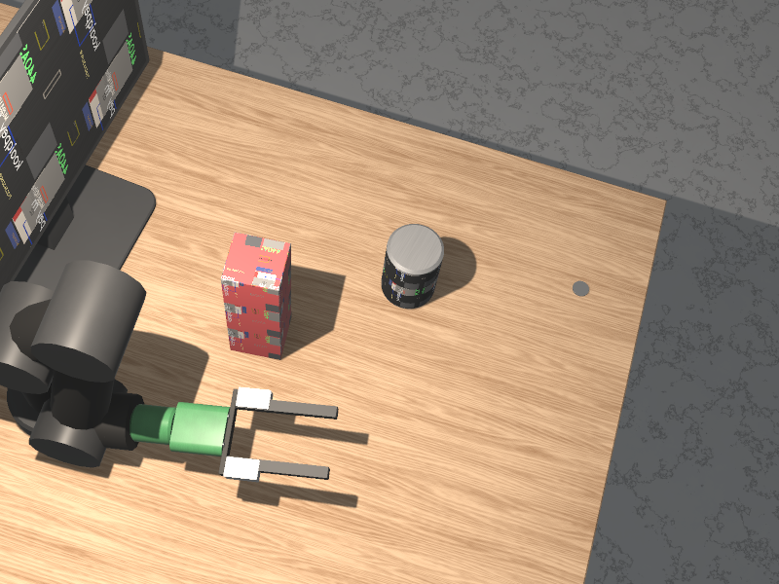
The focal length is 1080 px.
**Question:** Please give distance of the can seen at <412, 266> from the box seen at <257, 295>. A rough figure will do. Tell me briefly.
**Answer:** Around 0.2 m, point to point.

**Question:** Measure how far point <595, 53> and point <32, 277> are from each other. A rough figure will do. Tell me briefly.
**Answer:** About 1.8 m, straight-line.

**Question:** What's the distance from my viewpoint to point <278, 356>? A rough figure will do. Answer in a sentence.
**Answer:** It's roughly 1.4 m from the lens.

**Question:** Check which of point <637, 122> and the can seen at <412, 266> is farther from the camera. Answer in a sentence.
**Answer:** The more distant is point <637, 122>.

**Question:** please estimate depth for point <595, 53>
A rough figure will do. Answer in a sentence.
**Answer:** That's 2.8 m.

